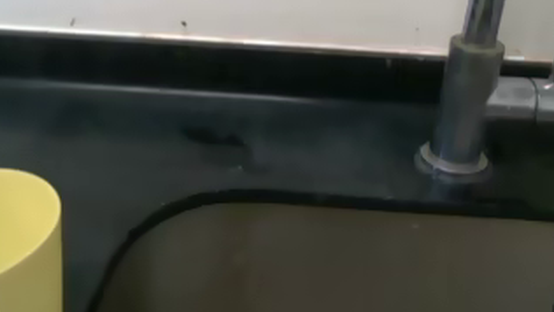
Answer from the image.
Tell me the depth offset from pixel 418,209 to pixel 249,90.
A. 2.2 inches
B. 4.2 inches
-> B.
